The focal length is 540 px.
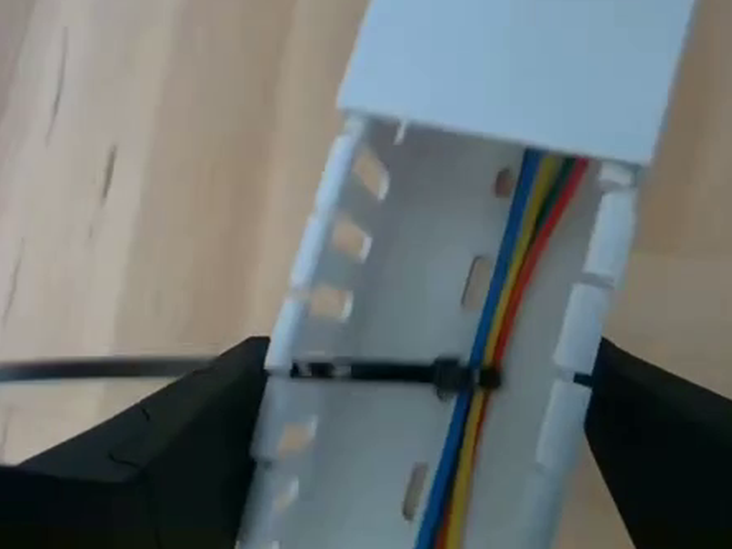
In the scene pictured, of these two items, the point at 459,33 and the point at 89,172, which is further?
the point at 89,172

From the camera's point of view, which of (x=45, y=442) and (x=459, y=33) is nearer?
(x=459, y=33)

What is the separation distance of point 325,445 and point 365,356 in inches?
0.78

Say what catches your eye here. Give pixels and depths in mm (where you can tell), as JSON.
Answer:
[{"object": "white slotted plastic duct", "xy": [394, 304], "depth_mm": 115}, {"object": "cables", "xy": [498, 304]}, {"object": "thin black ziptie", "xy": [343, 371], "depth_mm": 109}]

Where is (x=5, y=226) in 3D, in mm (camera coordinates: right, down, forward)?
(-124, -16, 186)

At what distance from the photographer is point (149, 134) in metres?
0.174

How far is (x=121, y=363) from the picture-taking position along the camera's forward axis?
6.35 inches

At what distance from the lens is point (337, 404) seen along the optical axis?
0.111m

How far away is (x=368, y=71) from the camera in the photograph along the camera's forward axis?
0.097 metres

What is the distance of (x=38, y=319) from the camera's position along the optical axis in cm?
17.4

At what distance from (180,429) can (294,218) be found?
91 millimetres

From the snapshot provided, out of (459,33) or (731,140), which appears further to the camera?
(731,140)

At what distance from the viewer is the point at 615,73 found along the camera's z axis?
0.086 metres

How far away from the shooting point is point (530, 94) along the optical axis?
0.089 meters

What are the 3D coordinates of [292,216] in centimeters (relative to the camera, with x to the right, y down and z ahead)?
(-2.1, -1.6, 15.2)

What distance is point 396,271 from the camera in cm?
11.5

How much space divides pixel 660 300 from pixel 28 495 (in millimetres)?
123

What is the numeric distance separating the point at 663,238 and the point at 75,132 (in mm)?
184
